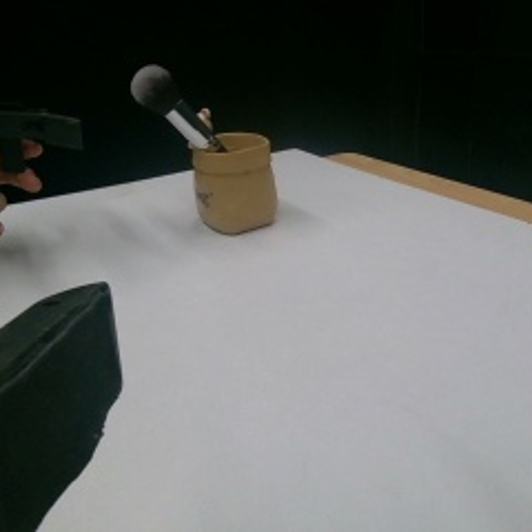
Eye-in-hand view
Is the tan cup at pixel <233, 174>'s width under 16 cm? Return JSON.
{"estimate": true}

